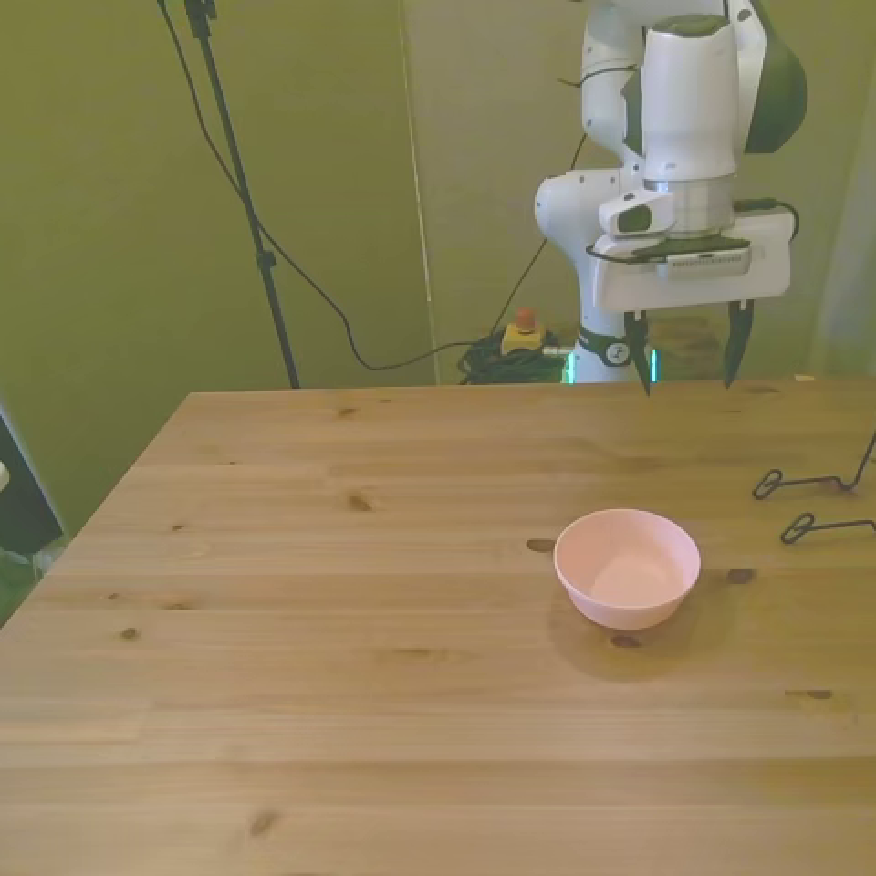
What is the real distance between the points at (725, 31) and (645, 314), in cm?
25.4
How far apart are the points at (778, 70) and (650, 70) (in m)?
0.146
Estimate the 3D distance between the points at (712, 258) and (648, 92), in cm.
16.4
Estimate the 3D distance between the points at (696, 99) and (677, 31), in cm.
5.6
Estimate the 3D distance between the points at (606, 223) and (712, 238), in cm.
10.3
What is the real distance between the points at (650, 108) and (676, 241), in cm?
12.0
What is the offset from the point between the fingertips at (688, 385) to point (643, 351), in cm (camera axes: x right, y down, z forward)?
-5.5, -3.4, -3.0
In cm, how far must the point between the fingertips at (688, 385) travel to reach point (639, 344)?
8.0
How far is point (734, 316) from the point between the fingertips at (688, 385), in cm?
8.9
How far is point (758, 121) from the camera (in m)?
0.696
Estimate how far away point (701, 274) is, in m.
0.708
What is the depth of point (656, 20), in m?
0.826
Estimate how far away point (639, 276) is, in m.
0.709
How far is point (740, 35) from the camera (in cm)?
73.9
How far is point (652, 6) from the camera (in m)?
0.809
